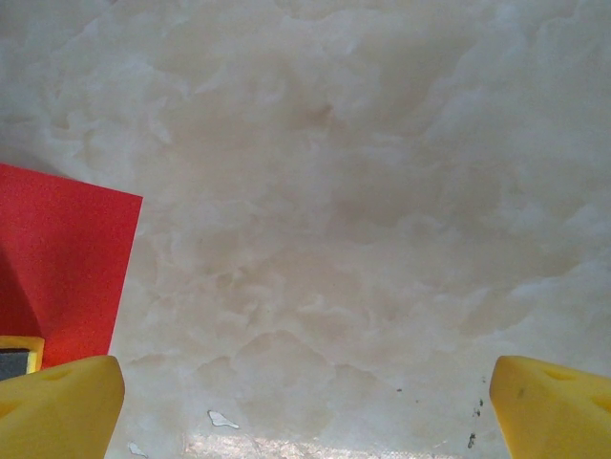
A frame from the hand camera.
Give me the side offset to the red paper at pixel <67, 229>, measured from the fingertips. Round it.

14cm to the left or so.

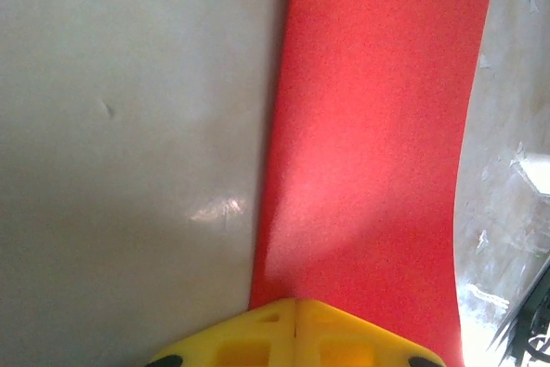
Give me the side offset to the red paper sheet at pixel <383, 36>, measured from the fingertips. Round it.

2cm to the right or so.

